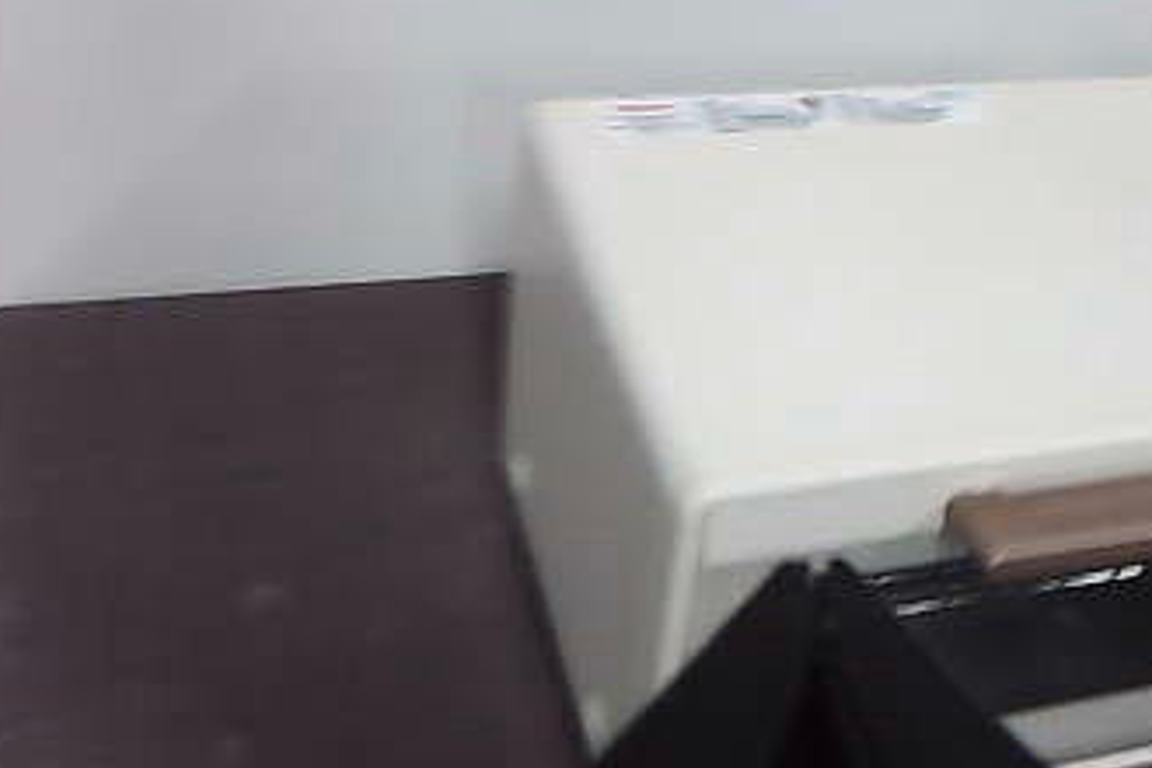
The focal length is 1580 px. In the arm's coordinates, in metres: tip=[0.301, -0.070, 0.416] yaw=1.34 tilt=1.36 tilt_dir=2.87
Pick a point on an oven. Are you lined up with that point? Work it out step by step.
Oven: at (1066, 382)
Going straight down, the gripper lands: below the picture
Offset right in the picture ≈ 0.106 m
Offset up in the picture ≈ 0.301 m
Picture right, in the arm's axes = (cos(yaw), sin(yaw)) = (cos(1.34), sin(1.34)) = (0.229, 0.973)
Picture up, in the arm's axes = (-sin(yaw), cos(yaw)) = (-0.973, 0.229)
Move = offset right * picture right + offset up * picture up = 0.106 * (0.229, 0.973) + 0.301 * (-0.973, 0.229) = (-0.269, 0.172) m
New position = tip + move = (0.301, -0.070) + (-0.269, 0.172) = (0.032, 0.102) m
Distance to move = sqrt((-0.269)^2 + 0.172^2) = 0.319 m
Lined up (within 0.02 m)? 0.319 >= 0.02, so no
